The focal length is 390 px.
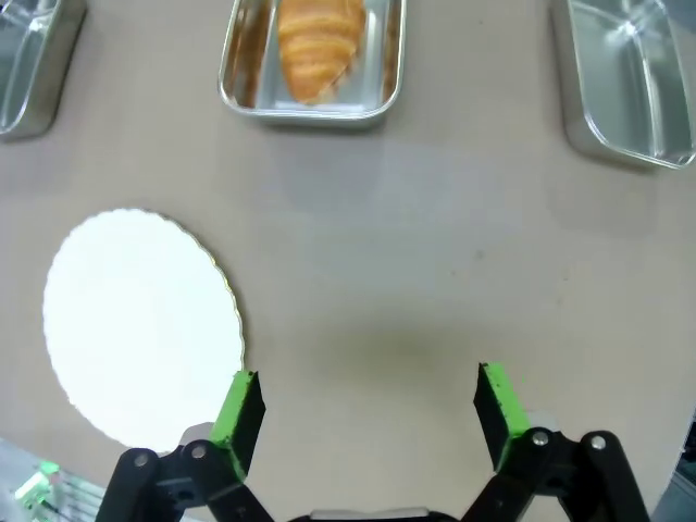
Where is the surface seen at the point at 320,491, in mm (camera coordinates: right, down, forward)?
(-26, 200, 315)

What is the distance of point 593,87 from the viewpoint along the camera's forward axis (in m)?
0.28

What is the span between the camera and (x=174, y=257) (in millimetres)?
298

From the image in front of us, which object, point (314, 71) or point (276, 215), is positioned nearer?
point (314, 71)

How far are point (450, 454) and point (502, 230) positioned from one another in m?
0.19

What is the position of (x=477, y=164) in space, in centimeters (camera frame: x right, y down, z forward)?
(10.2, -8.2, 29.3)

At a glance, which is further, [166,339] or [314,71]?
[166,339]

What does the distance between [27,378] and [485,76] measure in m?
0.56

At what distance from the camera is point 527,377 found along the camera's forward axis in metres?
0.30

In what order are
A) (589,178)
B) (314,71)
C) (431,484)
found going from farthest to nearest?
(431,484) → (589,178) → (314,71)

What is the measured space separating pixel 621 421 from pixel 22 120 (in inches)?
25.41

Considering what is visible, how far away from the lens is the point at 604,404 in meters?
0.29

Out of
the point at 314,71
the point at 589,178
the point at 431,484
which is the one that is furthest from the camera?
the point at 431,484

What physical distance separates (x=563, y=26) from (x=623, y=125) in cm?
10.6

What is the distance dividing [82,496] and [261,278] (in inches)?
22.96

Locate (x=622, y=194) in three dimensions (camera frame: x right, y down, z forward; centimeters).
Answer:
(24.3, -6.6, 28.5)

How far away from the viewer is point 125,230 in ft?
0.98

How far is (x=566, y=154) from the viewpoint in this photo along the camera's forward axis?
0.29 m

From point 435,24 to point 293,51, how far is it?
0.13 m

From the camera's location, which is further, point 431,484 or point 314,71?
point 431,484

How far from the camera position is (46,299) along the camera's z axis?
307mm

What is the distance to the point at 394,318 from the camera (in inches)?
11.91

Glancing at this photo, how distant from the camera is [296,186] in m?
0.30
